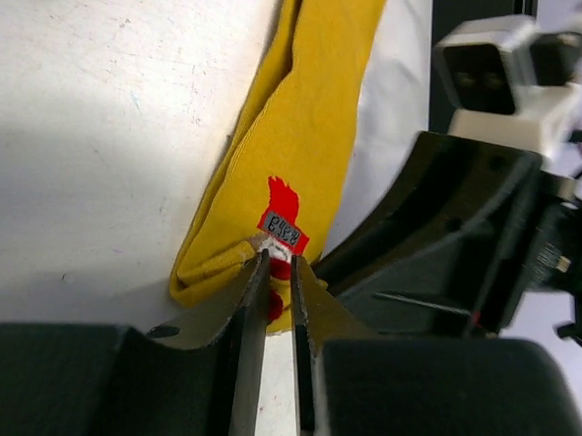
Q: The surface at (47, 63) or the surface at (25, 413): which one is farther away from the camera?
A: The surface at (47, 63)
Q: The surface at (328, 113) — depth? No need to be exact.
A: 19 cm
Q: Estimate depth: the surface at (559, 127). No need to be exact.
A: 19 cm
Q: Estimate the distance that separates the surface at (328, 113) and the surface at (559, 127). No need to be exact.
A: 11 cm
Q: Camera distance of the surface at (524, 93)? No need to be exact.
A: 19 cm
